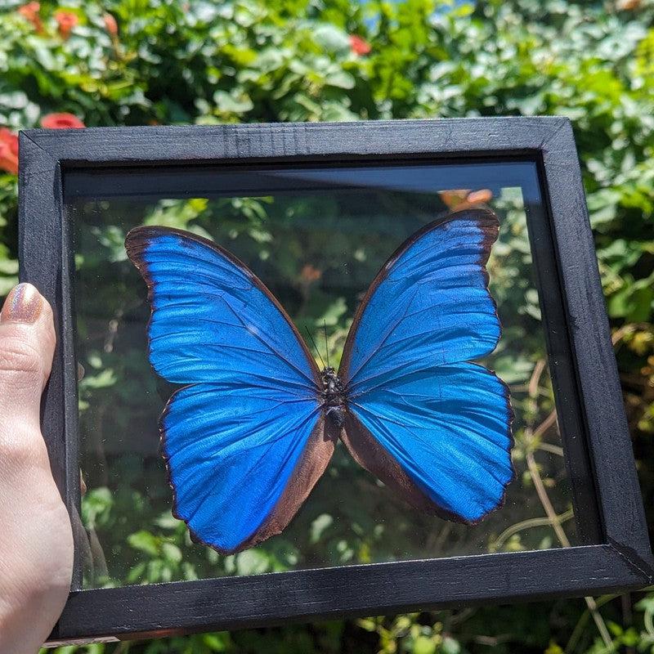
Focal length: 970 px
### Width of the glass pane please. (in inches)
My estimate is 6.2 inches.

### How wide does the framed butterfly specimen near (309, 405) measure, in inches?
4.4 inches wide.

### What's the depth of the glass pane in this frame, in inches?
13.2 inches from the camera.

